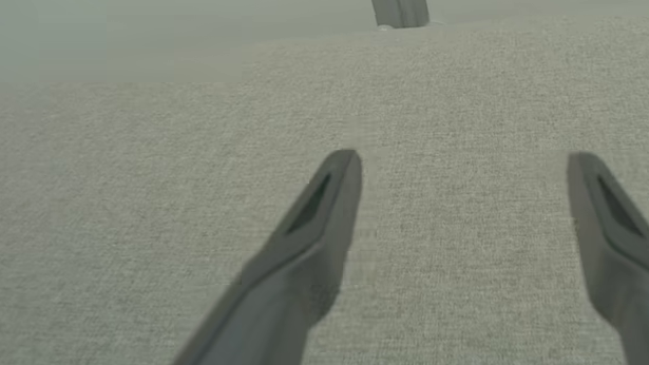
From where the picture was taken, the spot at (452, 192) is about 25 cm away.
When the spot at (266, 312) and the spot at (140, 158) are compared by distance to the camera, the closer is the spot at (266, 312).
Seen from the camera, of the spot at (395, 4) and the spot at (373, 331) the further one is the spot at (395, 4).
